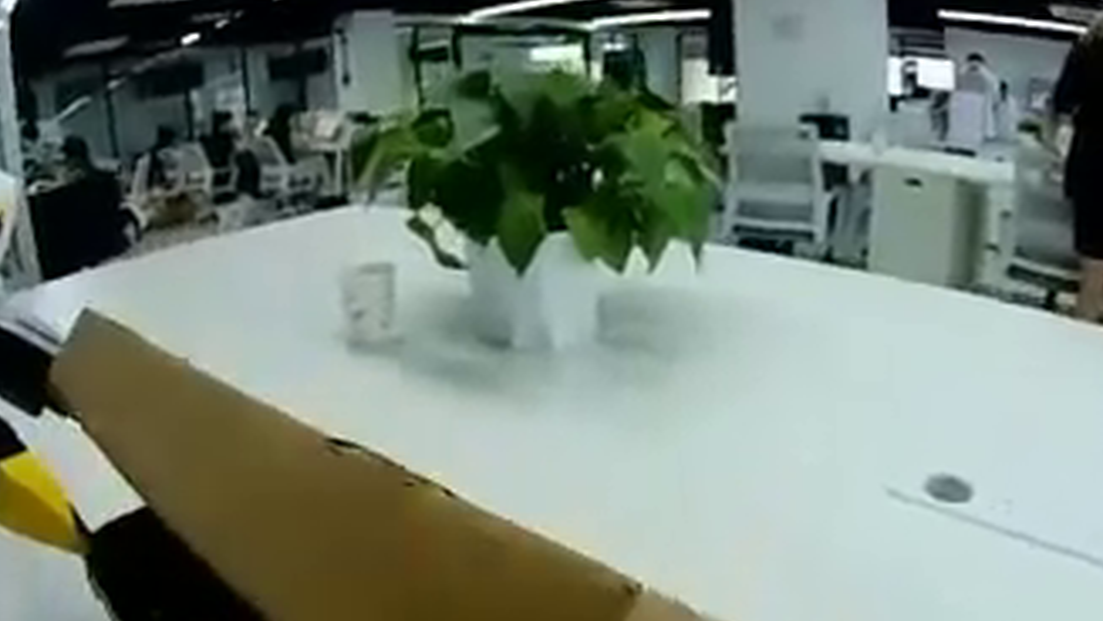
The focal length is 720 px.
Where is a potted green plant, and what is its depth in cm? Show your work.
Location: (561, 177)
Endpoints: (465, 76), (605, 270)
Size in the image = √((605 − 465)² + (270 − 76)²) = 239 px
True size ≈ 23.0 cm
Distance = focal length × true size / size in the image = 720 × 23.0 / 239 = 69.3 cm
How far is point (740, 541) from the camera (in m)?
0.423
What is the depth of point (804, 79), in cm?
474.4
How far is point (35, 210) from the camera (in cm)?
215.8
